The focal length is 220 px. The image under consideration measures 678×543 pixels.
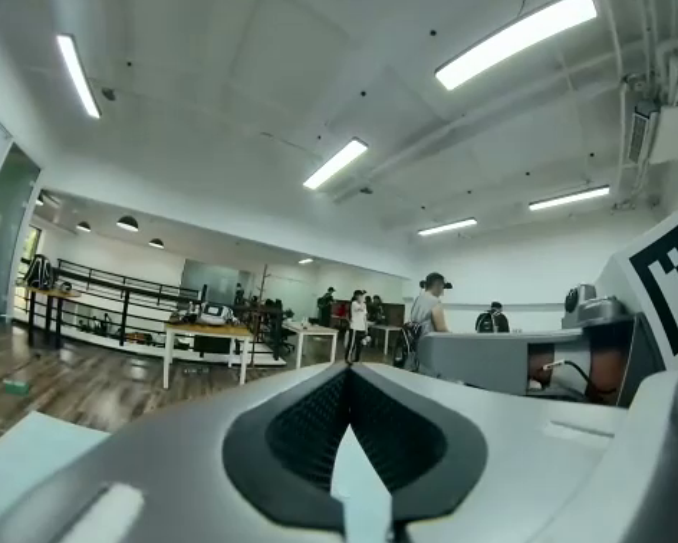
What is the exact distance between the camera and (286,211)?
13.130ft

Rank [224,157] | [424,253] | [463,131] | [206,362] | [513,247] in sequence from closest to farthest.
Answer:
[463,131]
[206,362]
[224,157]
[513,247]
[424,253]

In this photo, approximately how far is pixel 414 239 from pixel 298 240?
3.348 metres

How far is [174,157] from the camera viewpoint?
2.874 metres

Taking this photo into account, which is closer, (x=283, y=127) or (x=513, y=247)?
(x=283, y=127)

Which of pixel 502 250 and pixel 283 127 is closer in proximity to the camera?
pixel 283 127

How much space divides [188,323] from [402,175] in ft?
12.569

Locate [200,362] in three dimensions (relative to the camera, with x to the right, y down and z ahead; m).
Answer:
(-2.129, 1.416, 2.940)

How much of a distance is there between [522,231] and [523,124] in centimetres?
283.5

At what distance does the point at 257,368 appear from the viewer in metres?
3.286

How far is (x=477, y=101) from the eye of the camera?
180.9 centimetres

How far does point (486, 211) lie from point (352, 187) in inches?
111.03

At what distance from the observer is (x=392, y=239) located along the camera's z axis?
18.168 feet

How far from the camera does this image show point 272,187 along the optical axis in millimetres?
3860

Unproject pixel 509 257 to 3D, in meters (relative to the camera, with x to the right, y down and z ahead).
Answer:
(3.740, -0.262, 4.009)

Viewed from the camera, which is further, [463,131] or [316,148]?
[316,148]

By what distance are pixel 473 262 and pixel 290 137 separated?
465.0 centimetres

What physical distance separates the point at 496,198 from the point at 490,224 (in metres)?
1.052

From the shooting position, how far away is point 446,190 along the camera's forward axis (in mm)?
3527

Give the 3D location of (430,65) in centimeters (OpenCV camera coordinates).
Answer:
(91.9, -212.1, 158.0)

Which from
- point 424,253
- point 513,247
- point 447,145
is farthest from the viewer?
point 424,253

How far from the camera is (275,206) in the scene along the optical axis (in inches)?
152.65

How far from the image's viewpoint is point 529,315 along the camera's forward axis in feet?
11.601
